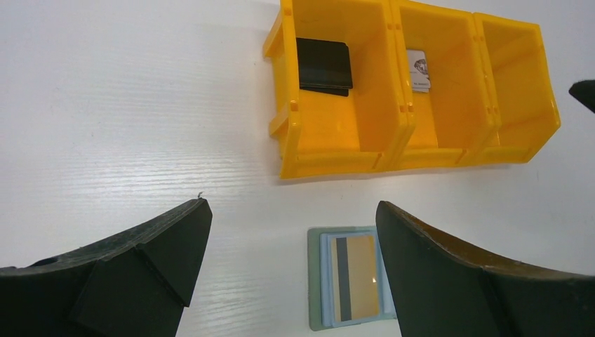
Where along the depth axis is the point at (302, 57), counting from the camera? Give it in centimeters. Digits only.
34.1
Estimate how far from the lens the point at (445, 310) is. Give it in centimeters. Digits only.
7.6
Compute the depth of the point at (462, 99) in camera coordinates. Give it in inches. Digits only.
14.6
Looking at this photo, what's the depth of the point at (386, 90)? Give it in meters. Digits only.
0.312
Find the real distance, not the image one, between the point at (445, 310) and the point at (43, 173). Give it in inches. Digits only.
12.3
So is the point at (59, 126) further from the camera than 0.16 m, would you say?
yep
